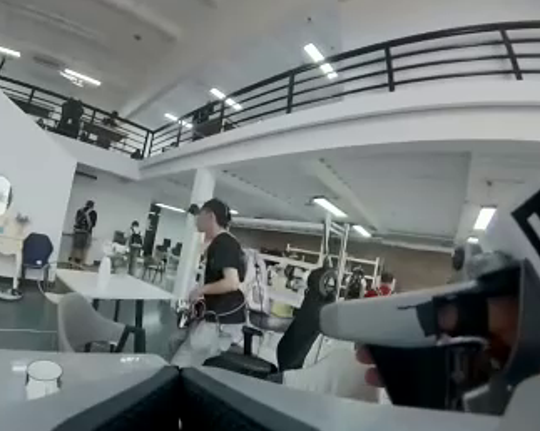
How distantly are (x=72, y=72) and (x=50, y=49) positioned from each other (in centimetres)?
98.6

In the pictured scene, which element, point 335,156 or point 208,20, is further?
point 208,20

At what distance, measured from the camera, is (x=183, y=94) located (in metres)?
7.167

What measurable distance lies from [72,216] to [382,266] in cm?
834.8

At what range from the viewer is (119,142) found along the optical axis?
17.283 feet

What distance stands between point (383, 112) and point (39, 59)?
28.016 ft

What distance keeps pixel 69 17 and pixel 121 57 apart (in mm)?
1883

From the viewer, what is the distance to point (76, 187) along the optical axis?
472.8 centimetres

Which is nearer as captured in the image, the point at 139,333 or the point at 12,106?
the point at 139,333

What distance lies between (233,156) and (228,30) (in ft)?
10.086

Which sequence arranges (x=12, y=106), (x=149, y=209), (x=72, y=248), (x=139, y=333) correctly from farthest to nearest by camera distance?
(x=149, y=209)
(x=72, y=248)
(x=12, y=106)
(x=139, y=333)

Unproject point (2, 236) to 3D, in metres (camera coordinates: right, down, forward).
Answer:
(-3.179, 0.177, 1.923)

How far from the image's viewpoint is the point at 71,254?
4561mm

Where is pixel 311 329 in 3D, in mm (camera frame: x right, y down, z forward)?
(233, 563, 1241)

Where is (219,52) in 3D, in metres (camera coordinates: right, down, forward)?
(-0.810, -3.342, 4.727)

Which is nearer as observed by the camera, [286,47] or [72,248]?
[72,248]

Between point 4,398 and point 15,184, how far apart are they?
360.3cm

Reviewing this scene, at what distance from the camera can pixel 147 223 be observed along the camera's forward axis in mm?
6255

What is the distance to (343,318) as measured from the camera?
0.549ft

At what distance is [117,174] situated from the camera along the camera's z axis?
4962mm

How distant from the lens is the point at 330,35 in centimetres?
522.7

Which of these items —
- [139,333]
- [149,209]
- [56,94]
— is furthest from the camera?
[149,209]

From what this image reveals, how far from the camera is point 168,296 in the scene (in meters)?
1.570
